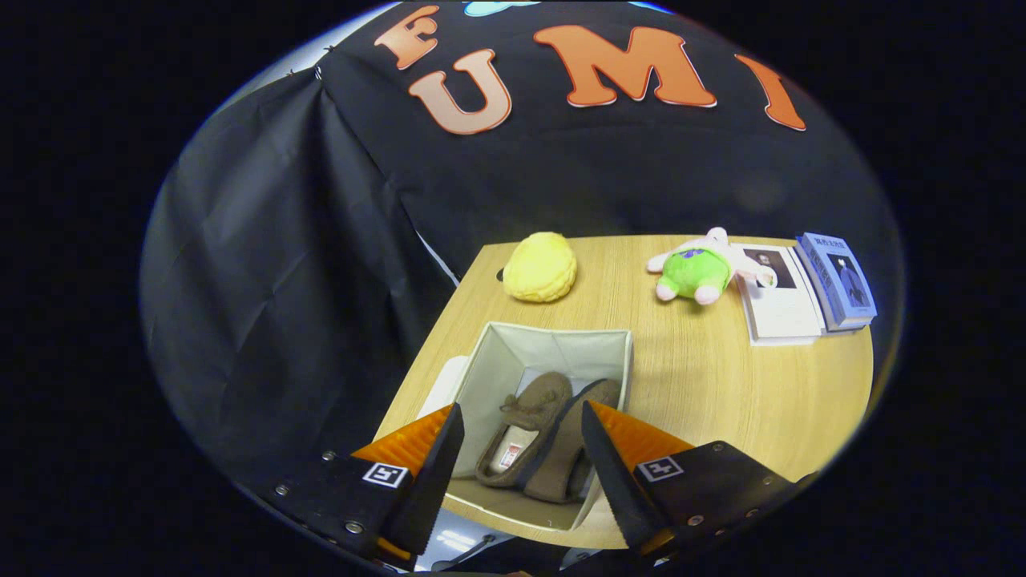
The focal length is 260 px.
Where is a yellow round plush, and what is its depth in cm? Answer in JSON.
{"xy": [541, 267], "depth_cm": 48.6}
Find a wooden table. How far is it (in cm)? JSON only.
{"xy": [721, 385], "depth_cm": 28.8}
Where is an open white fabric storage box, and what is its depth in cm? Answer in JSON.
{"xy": [553, 340], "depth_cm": 31.1}
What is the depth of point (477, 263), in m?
0.776
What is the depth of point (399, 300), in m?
0.877
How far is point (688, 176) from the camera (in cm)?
45.6
